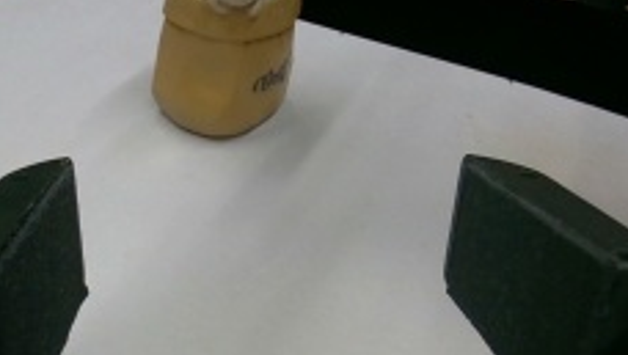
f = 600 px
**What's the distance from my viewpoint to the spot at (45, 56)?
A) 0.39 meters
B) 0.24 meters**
A

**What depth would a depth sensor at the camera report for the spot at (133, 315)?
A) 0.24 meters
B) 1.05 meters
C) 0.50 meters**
A

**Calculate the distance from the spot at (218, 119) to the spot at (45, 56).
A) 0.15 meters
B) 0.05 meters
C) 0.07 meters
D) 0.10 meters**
A

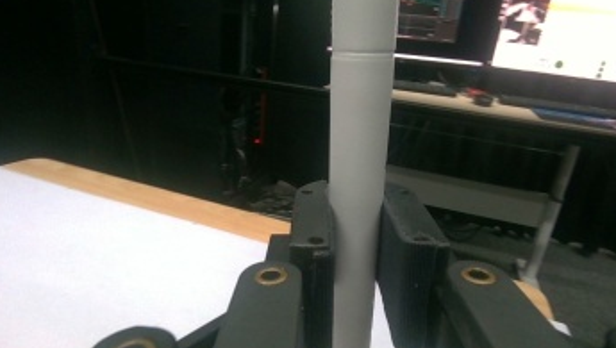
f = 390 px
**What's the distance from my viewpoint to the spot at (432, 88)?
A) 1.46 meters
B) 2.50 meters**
A

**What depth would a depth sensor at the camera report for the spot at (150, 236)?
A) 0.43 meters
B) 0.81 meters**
A

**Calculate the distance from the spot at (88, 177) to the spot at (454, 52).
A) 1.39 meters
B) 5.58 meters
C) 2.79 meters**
A

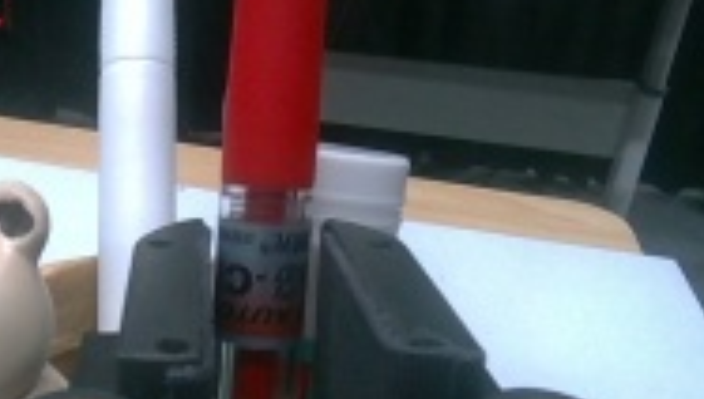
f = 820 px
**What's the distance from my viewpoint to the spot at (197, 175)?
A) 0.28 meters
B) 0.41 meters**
B

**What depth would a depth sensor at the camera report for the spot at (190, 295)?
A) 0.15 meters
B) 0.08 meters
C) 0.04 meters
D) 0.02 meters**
B

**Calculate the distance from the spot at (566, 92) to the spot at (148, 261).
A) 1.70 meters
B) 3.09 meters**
A

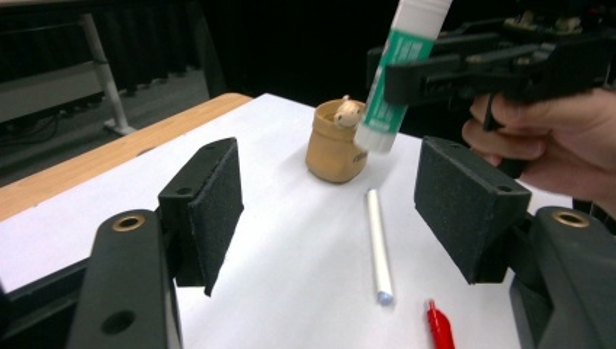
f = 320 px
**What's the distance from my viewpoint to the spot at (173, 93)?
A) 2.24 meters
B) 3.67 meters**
A

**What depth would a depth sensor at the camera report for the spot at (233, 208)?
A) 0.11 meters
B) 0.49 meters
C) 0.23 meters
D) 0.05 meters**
A

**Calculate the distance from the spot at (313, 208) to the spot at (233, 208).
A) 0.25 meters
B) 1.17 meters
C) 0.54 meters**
A

